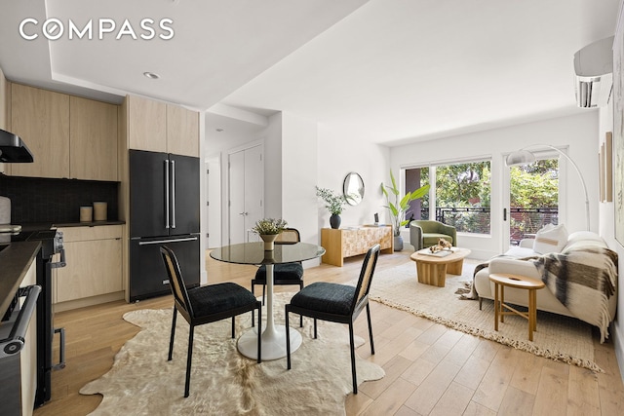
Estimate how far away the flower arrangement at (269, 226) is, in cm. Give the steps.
Edges: (253, 227), (286, 226)
True span ≈ 24.8 cm
Span in pixels = √((286 - 253)² + (227 - 226)²) = 33 px
Focal length ≈ 280 px
Distance from the camera = focal length · true span / span in pixels = 280 · 24.8 / 33 = 210.4 cm
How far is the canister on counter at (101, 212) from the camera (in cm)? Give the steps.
Edges: (100, 201), (100, 221)
True span ≈ 23.7 cm
Span in pixels = 221 - 201 = 20 px
Distance from the camera = focal length · true span / span in pixels = 280 · 23.7 / 20 = 331.8 cm
